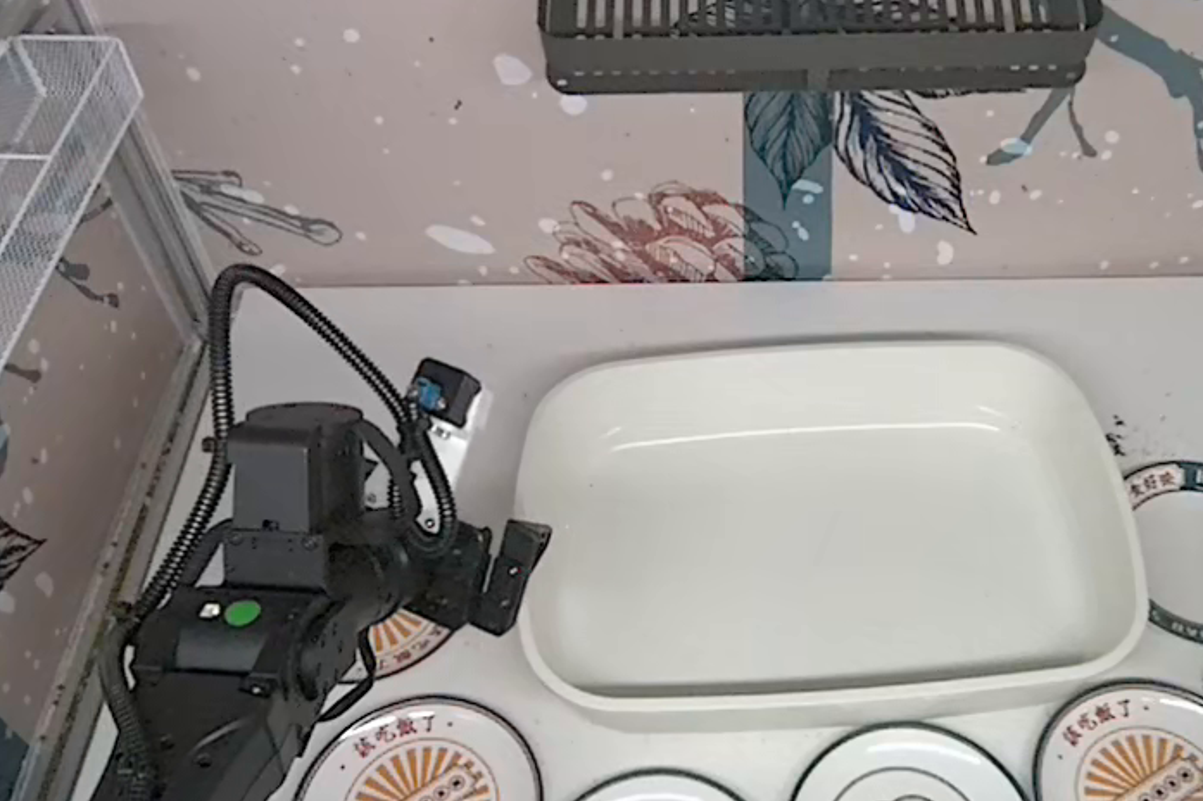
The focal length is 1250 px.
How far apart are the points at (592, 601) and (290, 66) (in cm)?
53.0
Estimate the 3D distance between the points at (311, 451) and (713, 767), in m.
0.435
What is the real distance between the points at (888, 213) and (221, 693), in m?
0.829
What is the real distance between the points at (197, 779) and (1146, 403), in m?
0.899
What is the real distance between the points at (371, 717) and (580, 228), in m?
0.512
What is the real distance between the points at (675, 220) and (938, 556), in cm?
41.9
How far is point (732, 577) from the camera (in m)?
1.021
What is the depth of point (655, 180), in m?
1.194
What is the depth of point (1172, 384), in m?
1.161
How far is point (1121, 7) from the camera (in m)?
1.045
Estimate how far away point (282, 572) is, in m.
0.611
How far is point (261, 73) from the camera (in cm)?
108.4
